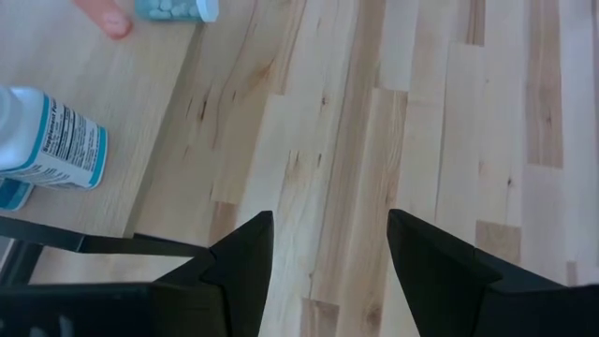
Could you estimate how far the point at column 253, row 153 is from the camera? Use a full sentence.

Seen from the camera, the point at column 253, row 153 lies at a depth of 37.4 centimetres.

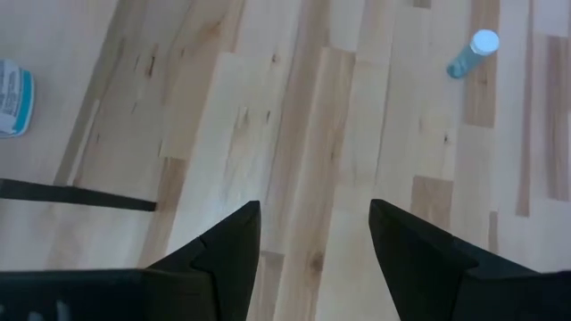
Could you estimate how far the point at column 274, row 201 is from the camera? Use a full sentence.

Seen from the camera, the point at column 274, row 201 lies at a depth of 33.3 centimetres.

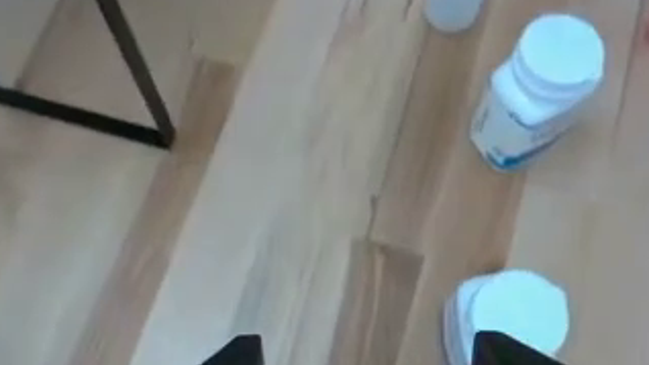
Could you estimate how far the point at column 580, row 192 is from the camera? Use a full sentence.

Seen from the camera, the point at column 580, row 192 lies at a depth of 37.7 centimetres.

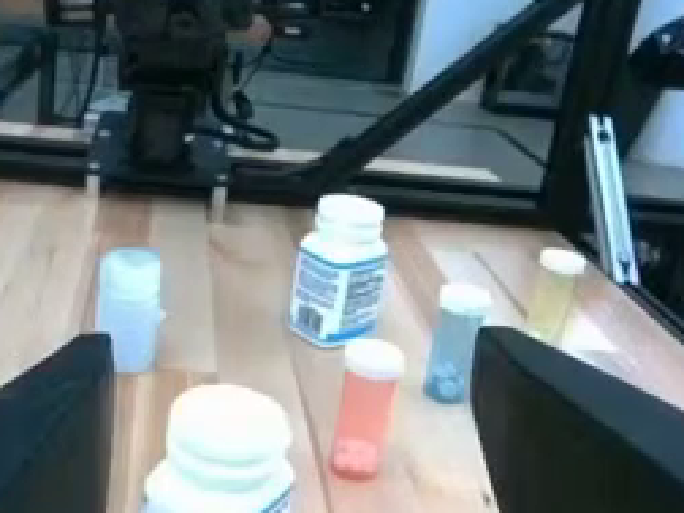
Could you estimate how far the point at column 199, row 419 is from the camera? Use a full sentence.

Seen from the camera, the point at column 199, row 419 lies at a depth of 28.8 centimetres.

